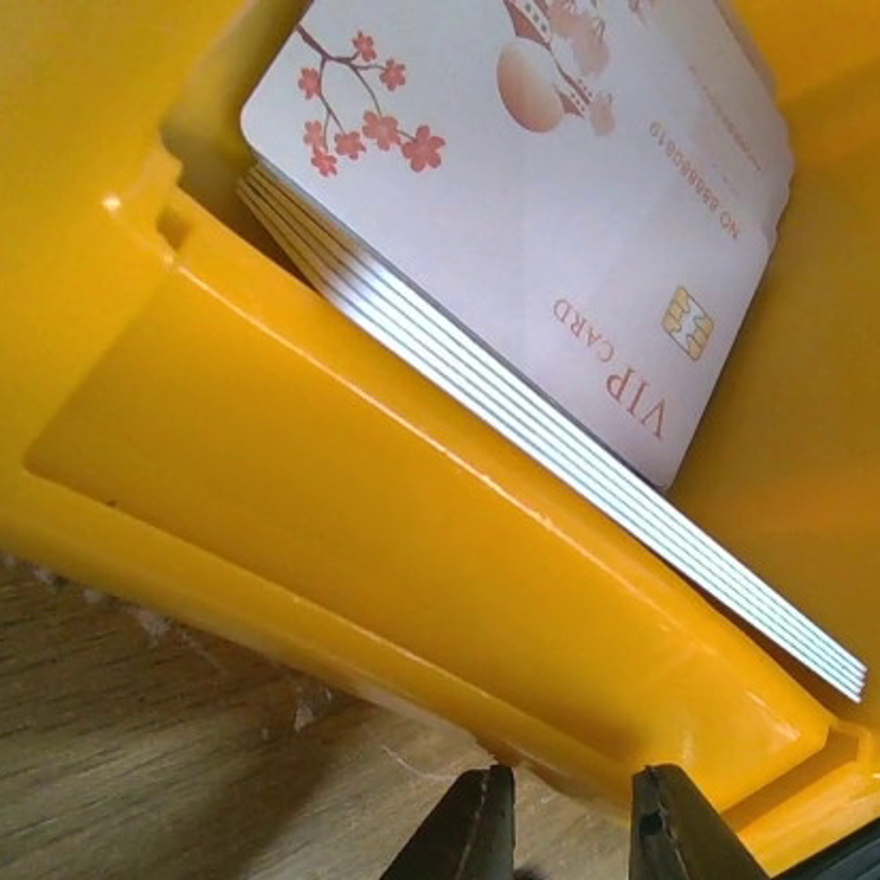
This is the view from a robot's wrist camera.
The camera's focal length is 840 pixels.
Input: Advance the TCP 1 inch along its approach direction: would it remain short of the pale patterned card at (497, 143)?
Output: yes
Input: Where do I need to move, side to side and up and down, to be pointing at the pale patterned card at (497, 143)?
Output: left 0.4 inches, up 2.7 inches
